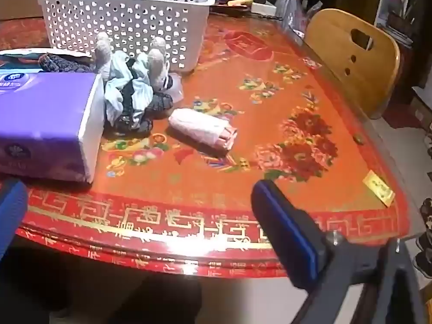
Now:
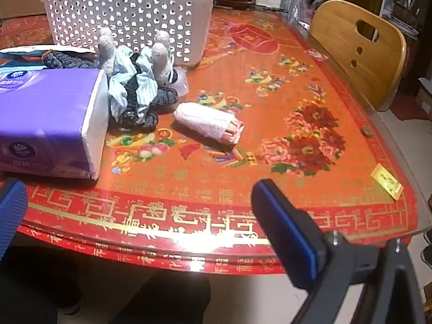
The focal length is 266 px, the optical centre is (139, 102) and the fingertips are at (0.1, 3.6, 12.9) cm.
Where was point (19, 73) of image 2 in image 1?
[16, 75]
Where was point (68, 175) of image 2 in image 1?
[64, 177]
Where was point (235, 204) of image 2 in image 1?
[228, 208]
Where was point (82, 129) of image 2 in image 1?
[79, 133]
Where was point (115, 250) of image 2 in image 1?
[109, 253]
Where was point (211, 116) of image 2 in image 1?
[205, 122]
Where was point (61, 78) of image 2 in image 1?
[57, 81]
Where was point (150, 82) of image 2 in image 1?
[146, 87]
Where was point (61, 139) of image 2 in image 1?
[58, 142]
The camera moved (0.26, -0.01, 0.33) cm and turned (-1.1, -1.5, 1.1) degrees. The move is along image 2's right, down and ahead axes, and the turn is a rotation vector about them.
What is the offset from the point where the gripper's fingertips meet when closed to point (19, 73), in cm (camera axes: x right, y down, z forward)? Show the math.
Same point in image 1: (16, 75)
Lens distortion: too large to triangulate
Estimated depth ≈ 26.4 cm
Right of the camera ≈ -12.9 cm
Down from the camera ≈ -3.2 cm
Offset = (right, down, depth) - fingertips = (-12.9, -3.2, 26.4) - (0.1, 3.6, 12.9) = (-13.0, -6.8, 13.5) cm
Is that point where the fingertips would close? no
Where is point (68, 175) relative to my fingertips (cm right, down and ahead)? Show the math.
Same point in image 1: (64, 177)
Lens distortion: small
Without the rotation = (64, 177) rotated by (1.1, 1.5, -1.1) degrees = (73, 172)
Shift in x = 73 - 68 = 5 px, too small to triangulate
Estimated depth ≈ 22.7 cm
Right of the camera ≈ -6.4 cm
Down from the camera ≈ 6.5 cm
Offset = (right, down, depth) - fingertips = (-6.4, 6.5, 22.7) - (0.1, 3.6, 12.9) = (-6.5, 2.9, 9.8) cm
Is that point where the fingertips would close? no
